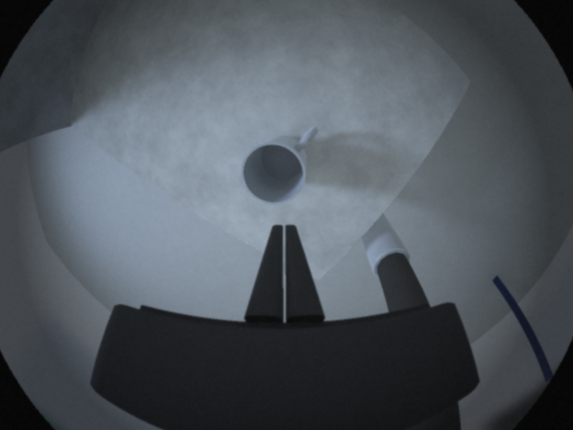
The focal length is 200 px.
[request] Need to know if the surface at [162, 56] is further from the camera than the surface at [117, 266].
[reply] no
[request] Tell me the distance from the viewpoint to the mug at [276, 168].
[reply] 31.6 cm
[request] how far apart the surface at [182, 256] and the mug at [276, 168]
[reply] 131.7 cm
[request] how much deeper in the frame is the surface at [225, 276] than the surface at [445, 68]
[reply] 114.7 cm
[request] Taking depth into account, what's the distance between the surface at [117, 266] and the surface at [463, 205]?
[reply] 322.4 cm
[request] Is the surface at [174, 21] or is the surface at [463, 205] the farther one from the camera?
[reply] the surface at [463, 205]
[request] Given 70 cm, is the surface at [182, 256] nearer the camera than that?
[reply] no
